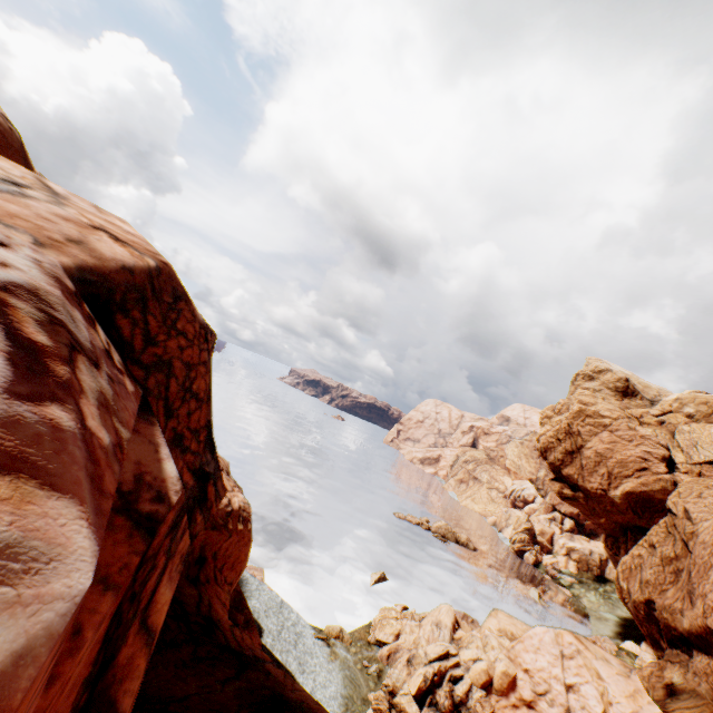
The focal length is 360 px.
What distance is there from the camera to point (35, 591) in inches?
58.5

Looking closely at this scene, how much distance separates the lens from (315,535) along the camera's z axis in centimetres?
5078

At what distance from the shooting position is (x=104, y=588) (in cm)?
341

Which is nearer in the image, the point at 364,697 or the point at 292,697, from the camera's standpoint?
the point at 292,697

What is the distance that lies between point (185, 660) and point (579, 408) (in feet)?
197

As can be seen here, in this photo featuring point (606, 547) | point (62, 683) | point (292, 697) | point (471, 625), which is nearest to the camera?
point (62, 683)

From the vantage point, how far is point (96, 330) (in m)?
4.76

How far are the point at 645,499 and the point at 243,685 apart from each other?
54.6m

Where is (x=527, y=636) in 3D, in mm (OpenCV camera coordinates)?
(13386, 21933, 27906)

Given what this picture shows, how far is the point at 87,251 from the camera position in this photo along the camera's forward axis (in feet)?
18.5

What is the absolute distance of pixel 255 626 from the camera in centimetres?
2586

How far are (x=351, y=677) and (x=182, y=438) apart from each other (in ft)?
107

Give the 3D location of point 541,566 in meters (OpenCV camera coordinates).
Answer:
(39.28, 44.47, 75.50)

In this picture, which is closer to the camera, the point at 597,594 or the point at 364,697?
the point at 364,697

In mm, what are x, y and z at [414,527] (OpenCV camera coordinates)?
(11495, 33608, 70062)

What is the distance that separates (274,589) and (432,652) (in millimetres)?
16180

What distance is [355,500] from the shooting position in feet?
235

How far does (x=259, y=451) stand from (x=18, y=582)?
81224mm

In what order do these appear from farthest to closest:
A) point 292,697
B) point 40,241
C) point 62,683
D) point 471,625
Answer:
point 471,625 → point 292,697 → point 40,241 → point 62,683

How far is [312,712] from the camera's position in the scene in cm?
838

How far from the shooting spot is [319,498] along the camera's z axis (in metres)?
64.9

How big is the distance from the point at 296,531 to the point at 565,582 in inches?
2283

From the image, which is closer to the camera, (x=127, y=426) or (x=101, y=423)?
(x=101, y=423)
